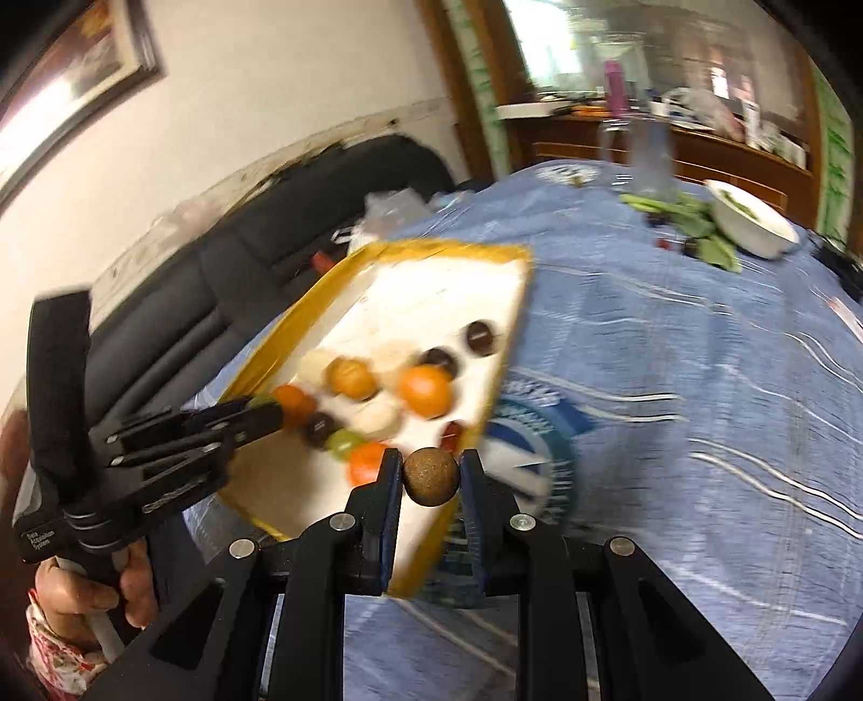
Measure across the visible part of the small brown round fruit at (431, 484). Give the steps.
Physical span ≈ 2.1 cm
Edge pixels: (427, 447), (434, 506)
Span in the image = √((434 − 427)² + (506 − 447)²) = 59 px
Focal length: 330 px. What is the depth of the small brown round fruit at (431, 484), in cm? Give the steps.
Distance from the camera = focal length × physical span ÷ span in the image = 330 × 2.1 ÷ 59 = 11.7 cm
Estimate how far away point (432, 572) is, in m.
0.150
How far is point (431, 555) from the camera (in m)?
0.138
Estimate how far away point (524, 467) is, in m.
0.181
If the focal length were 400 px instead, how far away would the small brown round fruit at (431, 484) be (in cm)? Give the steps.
Distance from the camera = focal length × physical span ÷ span in the image = 400 × 2.1 ÷ 59 = 14.2 cm
